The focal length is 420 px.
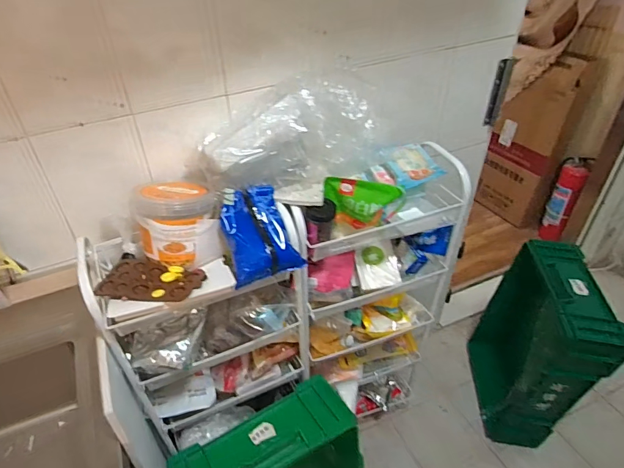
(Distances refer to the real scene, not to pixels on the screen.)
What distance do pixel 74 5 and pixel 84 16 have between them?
0.020 metres

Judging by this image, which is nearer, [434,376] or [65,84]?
[65,84]

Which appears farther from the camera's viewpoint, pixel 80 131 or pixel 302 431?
pixel 302 431

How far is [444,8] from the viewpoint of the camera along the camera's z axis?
3.482 ft

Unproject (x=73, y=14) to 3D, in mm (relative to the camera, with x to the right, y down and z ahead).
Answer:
(-415, -379, 697)

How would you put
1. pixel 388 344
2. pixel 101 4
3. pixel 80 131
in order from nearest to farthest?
pixel 101 4 < pixel 80 131 < pixel 388 344

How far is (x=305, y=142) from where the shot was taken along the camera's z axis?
0.873 meters

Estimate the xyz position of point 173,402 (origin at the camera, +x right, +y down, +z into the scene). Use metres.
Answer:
(-0.345, 0.419, 0.989)

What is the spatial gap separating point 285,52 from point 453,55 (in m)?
0.467

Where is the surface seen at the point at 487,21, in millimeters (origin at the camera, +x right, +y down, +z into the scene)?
(422, -517, 1085)

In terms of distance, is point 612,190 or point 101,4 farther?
point 612,190

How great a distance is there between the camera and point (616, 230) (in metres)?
1.992

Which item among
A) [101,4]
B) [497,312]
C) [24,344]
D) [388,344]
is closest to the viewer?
[101,4]

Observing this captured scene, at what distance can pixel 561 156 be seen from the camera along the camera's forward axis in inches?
79.55

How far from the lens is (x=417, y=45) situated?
1097 millimetres

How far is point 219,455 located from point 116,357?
1.039 feet

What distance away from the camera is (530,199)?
220.6cm

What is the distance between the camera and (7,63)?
2.238 feet

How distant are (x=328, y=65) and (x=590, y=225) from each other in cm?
168.5

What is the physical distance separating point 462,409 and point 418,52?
1215 millimetres

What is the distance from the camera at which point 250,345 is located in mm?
945

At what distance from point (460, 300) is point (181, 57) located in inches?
59.58

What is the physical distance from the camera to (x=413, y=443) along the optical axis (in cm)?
143.9
